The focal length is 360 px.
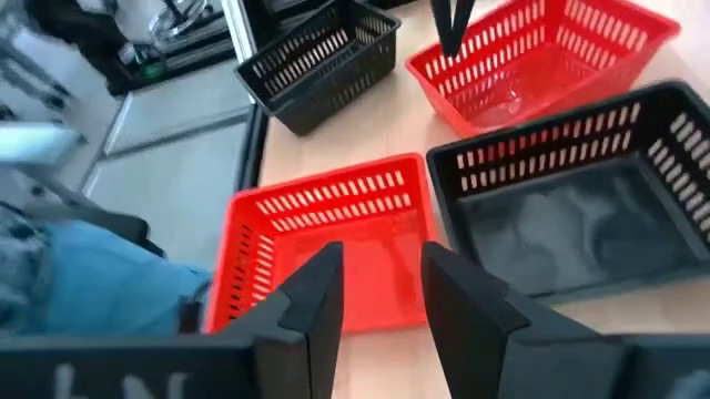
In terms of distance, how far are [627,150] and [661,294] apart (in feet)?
0.33

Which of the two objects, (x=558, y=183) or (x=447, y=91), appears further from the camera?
(x=447, y=91)

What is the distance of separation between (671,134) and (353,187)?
204 millimetres

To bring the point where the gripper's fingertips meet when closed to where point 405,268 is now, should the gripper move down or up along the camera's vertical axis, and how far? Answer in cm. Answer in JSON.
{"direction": "down", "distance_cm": 3.1}

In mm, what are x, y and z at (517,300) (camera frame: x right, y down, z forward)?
(32, 20, 70)

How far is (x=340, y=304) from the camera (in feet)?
0.28

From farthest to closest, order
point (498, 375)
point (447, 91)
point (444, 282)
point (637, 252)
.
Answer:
1. point (447, 91)
2. point (637, 252)
3. point (444, 282)
4. point (498, 375)

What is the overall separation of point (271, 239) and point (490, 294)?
24.2 centimetres

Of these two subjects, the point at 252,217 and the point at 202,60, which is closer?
the point at 252,217

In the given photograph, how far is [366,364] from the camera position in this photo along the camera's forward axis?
237 mm

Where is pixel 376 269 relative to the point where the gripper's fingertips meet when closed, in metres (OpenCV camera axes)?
(0.005, 0.033, 0.159)

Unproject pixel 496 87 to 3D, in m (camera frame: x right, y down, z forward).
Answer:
(0.130, -0.105, 0.331)

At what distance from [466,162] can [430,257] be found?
155mm

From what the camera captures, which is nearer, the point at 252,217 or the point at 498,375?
the point at 498,375

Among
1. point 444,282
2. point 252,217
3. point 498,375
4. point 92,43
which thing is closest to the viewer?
point 498,375

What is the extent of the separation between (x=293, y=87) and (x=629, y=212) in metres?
0.35

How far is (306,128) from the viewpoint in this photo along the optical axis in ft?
1.22

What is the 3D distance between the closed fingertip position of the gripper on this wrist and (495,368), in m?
0.05

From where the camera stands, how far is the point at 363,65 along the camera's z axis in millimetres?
356

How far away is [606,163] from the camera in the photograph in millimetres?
252

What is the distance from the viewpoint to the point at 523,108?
309mm

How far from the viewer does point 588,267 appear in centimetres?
22.2

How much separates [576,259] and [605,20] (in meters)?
0.19

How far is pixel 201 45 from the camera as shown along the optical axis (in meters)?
0.59

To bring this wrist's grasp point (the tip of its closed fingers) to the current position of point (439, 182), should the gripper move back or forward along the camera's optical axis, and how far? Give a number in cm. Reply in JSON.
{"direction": "forward", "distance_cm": 10.9}

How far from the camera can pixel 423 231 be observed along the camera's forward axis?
10.59 inches

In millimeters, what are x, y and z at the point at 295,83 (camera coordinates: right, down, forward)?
(-73, -142, 433)
